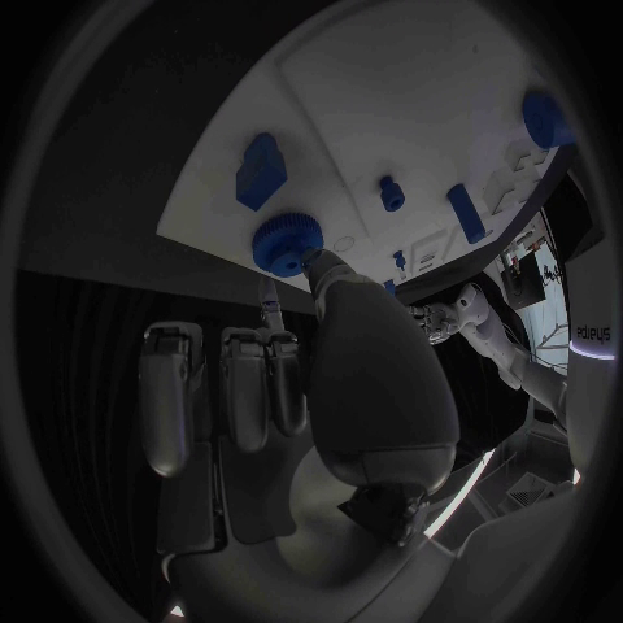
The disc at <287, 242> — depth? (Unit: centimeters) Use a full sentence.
The camera sees the disc at <287, 242> at a depth of 12.1 centimetres.
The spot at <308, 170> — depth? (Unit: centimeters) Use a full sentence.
The camera sees the spot at <308, 170> at a depth of 9.0 centimetres.
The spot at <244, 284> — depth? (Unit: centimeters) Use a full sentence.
The camera sees the spot at <244, 284> at a depth of 20.5 centimetres.
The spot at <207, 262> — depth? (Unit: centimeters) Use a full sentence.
The camera sees the spot at <207, 262> at a depth of 14.5 centimetres.
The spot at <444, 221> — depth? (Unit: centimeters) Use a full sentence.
The camera sees the spot at <444, 221> at a depth of 16.0 centimetres.
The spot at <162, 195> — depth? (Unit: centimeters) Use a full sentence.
The camera sees the spot at <162, 195> at a depth of 7.5 centimetres.
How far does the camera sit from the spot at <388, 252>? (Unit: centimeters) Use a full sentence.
The camera's distance to the spot at <388, 252> comes out to 21.0 centimetres.
